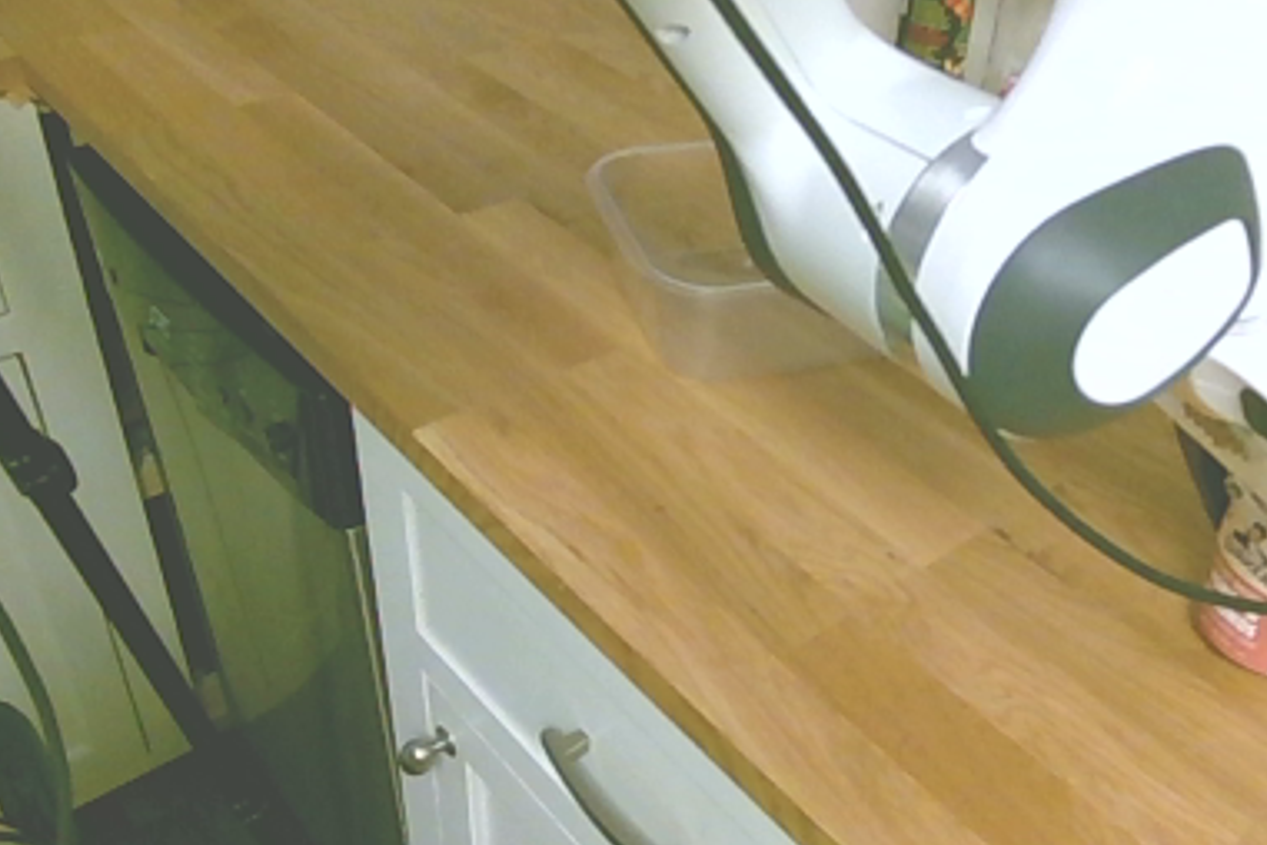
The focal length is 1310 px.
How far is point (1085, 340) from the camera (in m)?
0.39
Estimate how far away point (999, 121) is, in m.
0.39
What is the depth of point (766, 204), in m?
0.46
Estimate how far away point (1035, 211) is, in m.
0.37
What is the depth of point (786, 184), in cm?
45.2
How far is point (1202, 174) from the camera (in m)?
0.38
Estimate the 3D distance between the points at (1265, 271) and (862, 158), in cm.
13.9
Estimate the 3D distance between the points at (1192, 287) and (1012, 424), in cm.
6.7
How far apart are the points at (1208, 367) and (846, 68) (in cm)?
16.4
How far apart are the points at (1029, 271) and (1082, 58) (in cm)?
6.6
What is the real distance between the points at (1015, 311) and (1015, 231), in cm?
2.3
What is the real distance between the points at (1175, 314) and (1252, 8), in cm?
8.9
